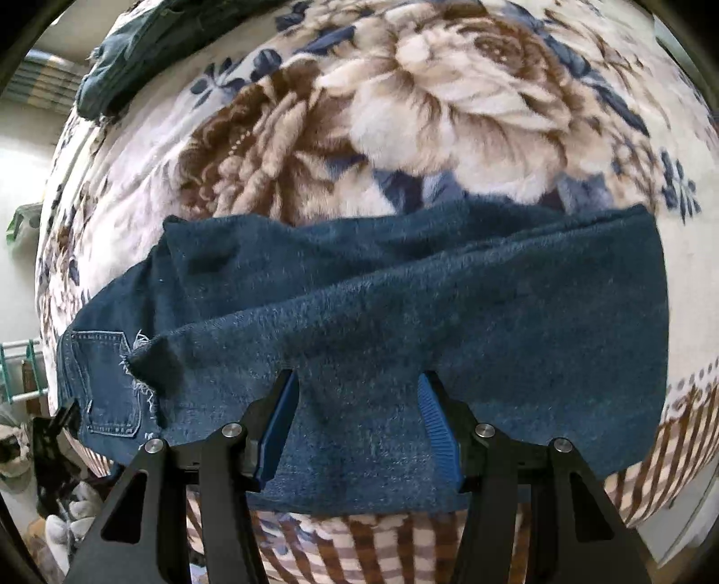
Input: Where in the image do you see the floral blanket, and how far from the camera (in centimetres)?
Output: [449, 112], 14.5 cm
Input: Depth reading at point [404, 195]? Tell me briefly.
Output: Roughly 15.9 cm from the viewpoint.
